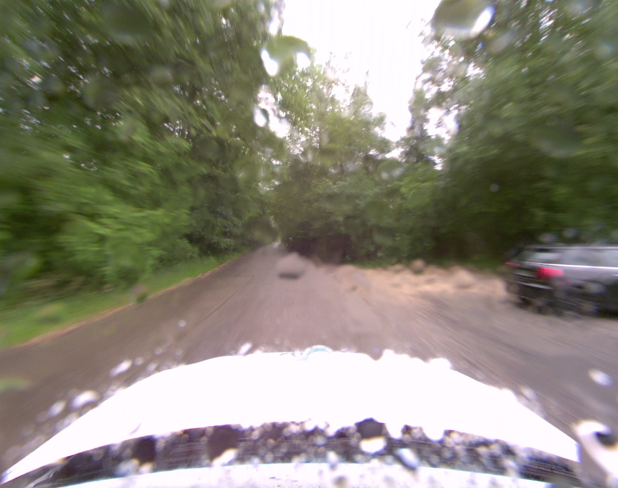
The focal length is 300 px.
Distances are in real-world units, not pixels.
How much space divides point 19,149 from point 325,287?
25.9 feet

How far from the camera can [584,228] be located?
10.9 m

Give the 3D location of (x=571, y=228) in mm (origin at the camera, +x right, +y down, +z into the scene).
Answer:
(9082, -519, 10701)

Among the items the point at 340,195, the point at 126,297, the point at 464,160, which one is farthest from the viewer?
the point at 340,195

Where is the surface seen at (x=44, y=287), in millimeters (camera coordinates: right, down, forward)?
(-5688, 921, 6295)

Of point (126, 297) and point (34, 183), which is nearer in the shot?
point (34, 183)

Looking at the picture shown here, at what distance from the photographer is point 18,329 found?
15.4 feet

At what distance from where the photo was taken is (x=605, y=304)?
590 centimetres

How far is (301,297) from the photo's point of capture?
8.04m

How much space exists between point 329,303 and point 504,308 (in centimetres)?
383

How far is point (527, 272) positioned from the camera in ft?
21.7

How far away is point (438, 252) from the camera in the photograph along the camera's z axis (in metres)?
19.7

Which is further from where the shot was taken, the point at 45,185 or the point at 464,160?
the point at 464,160

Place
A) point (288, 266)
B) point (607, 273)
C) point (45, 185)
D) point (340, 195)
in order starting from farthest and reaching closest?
1. point (340, 195)
2. point (288, 266)
3. point (607, 273)
4. point (45, 185)

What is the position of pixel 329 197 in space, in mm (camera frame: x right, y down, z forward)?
(1288, -2944, 19090)

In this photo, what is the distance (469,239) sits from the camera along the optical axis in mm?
19076

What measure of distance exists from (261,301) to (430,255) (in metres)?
14.1

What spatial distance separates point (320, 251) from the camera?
30917 millimetres

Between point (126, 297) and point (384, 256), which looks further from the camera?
point (384, 256)

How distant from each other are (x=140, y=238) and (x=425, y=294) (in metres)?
7.51

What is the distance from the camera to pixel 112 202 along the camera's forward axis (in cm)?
697

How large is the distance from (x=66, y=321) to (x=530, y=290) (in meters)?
9.08

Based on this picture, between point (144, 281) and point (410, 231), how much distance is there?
50.4 ft
